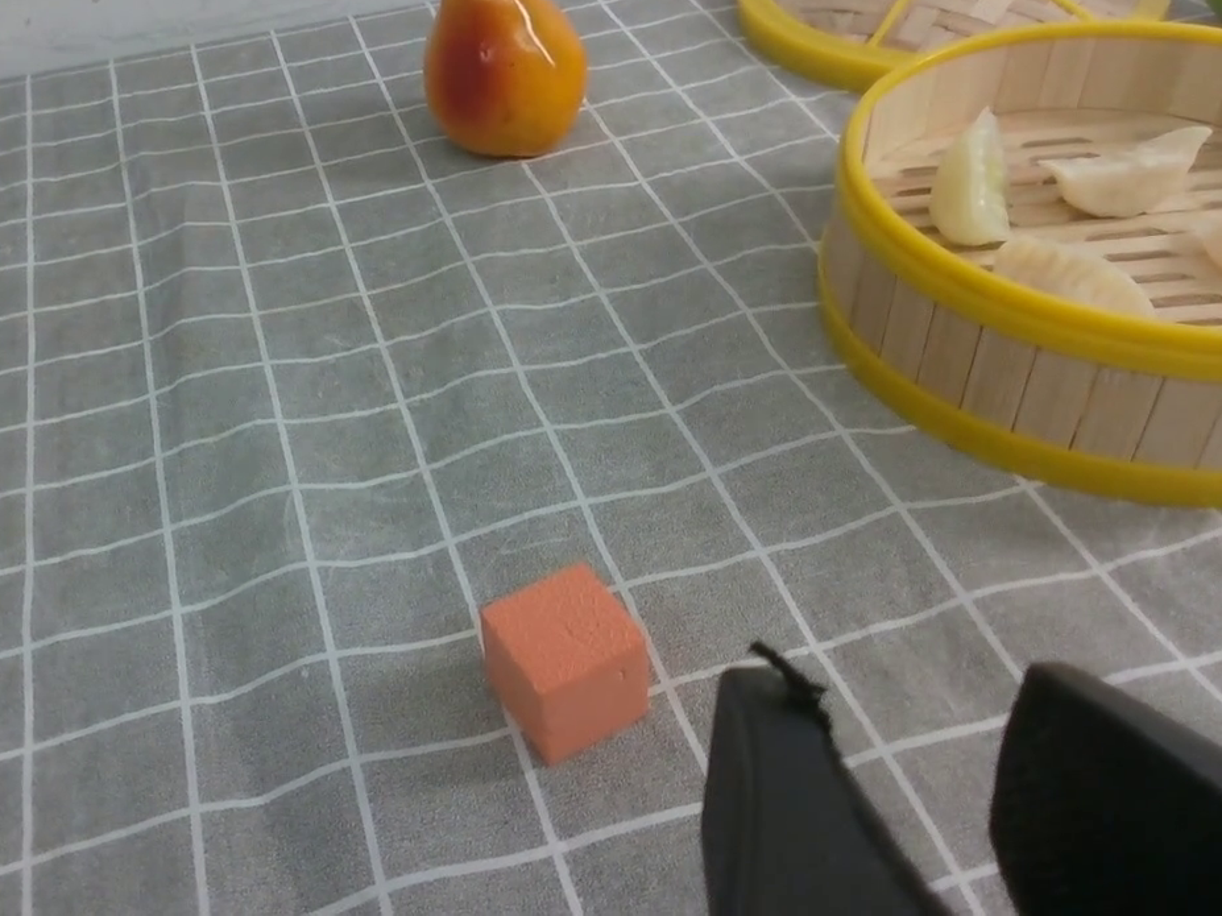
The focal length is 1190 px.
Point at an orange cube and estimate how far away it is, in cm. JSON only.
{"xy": [568, 658], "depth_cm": 33.1}
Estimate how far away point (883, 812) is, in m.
0.324
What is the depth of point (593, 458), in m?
0.437
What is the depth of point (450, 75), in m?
0.565
